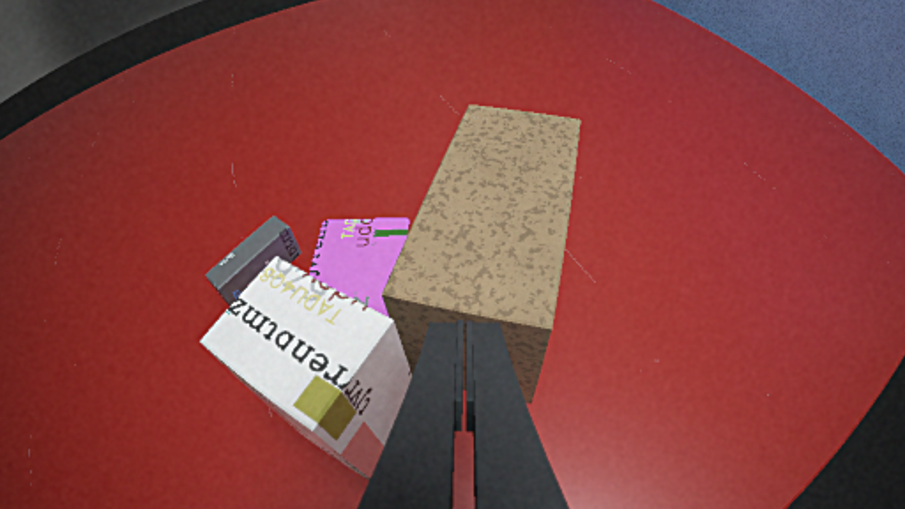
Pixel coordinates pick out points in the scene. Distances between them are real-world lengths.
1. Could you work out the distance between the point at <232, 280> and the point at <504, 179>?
Around 0.148 m
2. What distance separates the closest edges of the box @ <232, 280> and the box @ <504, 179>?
Around 0.086 m
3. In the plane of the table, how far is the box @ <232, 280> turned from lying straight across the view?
Around 53 degrees
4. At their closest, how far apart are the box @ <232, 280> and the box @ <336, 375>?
Around 0.078 m
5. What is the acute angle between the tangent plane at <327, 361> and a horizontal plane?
Around 0 degrees
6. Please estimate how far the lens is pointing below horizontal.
Around 51 degrees
